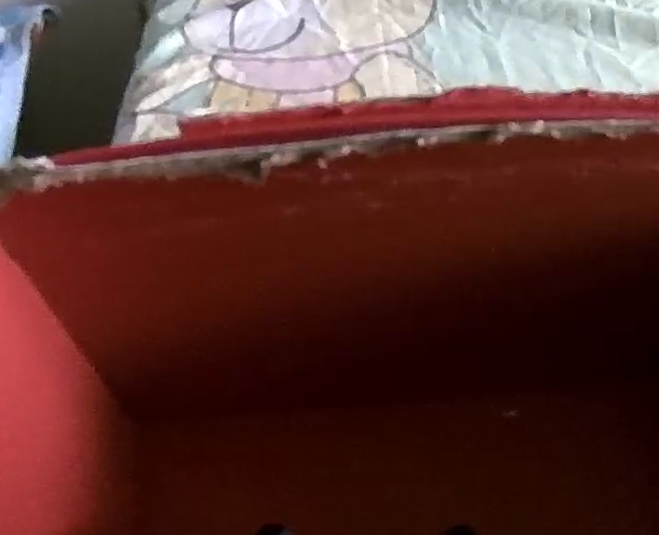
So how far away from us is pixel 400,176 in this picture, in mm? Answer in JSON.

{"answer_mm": 133}

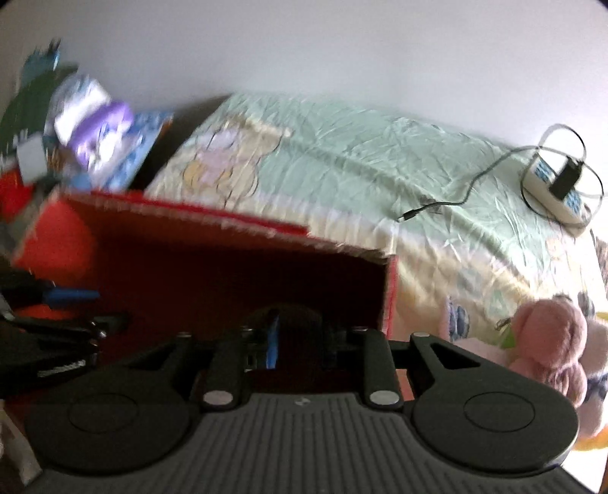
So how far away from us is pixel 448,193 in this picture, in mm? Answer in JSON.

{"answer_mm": 362}

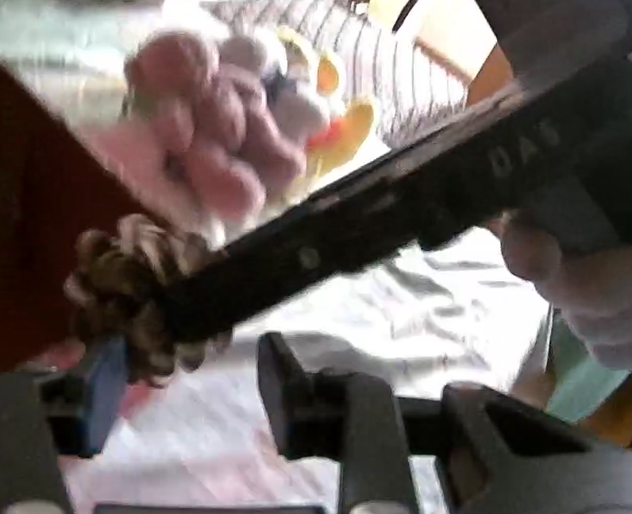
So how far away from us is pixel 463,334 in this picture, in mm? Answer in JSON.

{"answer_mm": 538}

